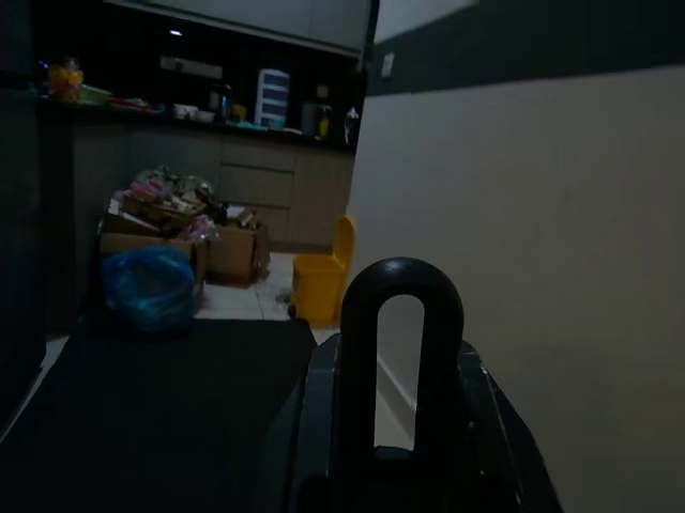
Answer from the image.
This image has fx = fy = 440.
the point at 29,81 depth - 1060 mm
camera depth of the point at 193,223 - 1747 mm
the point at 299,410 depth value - 76 mm
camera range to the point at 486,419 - 75 mm
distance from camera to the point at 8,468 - 932 mm
